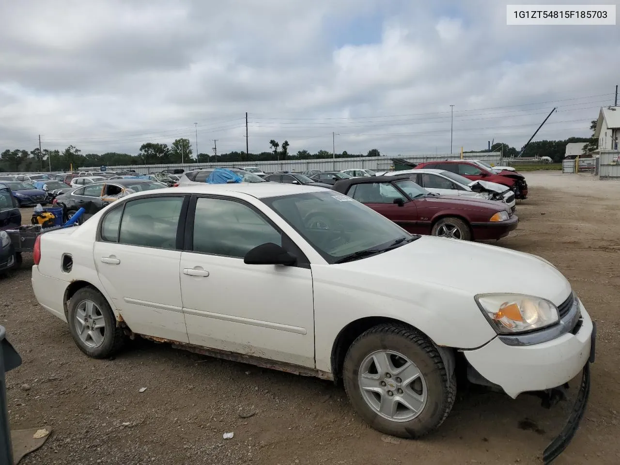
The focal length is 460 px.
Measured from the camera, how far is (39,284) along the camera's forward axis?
4.59 metres

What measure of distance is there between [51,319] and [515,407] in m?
5.01

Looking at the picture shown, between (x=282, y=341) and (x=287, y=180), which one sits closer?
(x=282, y=341)

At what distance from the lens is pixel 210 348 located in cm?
363

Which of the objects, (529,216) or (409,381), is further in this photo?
(529,216)

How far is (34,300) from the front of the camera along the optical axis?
6.35 meters

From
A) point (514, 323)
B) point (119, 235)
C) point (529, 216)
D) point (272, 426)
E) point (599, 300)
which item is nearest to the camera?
point (514, 323)

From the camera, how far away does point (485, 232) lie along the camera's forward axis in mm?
8453

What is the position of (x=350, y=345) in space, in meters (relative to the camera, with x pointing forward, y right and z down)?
(3.01, 0.27, 0.74)

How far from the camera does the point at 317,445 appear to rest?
2.91 metres

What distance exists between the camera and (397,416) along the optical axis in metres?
2.90

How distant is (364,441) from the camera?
9.57ft

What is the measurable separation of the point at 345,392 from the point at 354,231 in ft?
4.01

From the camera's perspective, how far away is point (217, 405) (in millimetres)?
3424

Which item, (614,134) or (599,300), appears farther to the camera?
(614,134)

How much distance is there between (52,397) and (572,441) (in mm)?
3731

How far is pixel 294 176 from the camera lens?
23453mm

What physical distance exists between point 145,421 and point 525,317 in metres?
2.61

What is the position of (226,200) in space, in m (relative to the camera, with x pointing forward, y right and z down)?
(3.66, -0.66, -0.26)

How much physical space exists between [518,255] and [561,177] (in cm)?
4006

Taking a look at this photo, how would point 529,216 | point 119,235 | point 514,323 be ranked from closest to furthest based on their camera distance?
point 514,323
point 119,235
point 529,216

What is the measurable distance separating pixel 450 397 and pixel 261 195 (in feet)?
6.52

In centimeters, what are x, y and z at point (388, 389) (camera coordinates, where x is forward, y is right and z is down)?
(289, 49, 99)
